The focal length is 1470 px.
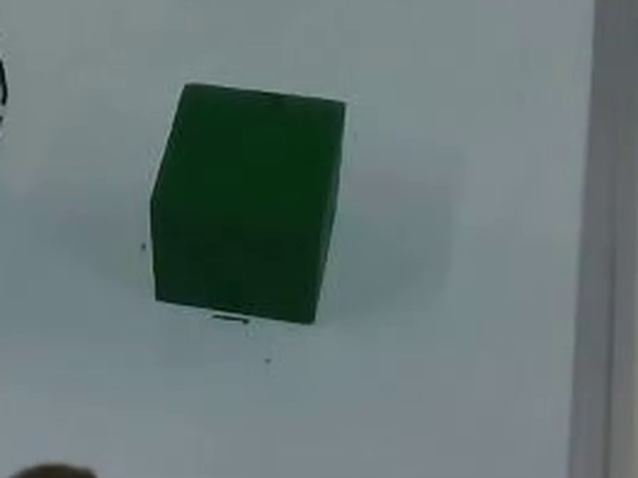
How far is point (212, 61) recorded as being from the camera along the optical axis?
0.514 metres

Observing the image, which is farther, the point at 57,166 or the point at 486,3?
the point at 486,3

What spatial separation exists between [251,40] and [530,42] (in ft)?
0.317

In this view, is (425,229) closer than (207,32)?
Yes

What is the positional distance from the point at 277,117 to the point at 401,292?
0.224 ft

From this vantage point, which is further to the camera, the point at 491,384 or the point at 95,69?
the point at 95,69

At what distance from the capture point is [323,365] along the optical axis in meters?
0.437

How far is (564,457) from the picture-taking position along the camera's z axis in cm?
42.1

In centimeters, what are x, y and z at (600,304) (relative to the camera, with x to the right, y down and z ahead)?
(8.3, 1.9, 45.4)

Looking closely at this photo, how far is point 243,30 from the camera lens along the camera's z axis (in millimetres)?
524

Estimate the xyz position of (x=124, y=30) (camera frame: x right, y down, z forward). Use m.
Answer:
(-0.069, -0.075, 0.523)

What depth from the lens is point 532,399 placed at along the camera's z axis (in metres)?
0.433

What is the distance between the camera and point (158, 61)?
514mm

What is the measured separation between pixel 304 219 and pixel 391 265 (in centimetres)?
6.2

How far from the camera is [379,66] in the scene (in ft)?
1.686

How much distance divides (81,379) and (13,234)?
2.39 inches

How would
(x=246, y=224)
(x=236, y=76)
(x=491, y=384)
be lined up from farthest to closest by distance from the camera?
(x=236, y=76) → (x=491, y=384) → (x=246, y=224)

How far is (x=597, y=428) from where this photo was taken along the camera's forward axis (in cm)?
42.8

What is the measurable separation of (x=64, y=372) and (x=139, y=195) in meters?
0.071

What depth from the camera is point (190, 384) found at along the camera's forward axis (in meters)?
0.432

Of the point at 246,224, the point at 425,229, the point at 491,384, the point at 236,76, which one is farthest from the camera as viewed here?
the point at 236,76

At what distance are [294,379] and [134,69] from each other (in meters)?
0.139

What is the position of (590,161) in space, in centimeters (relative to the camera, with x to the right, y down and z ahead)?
(8.7, -2.5, 48.9)
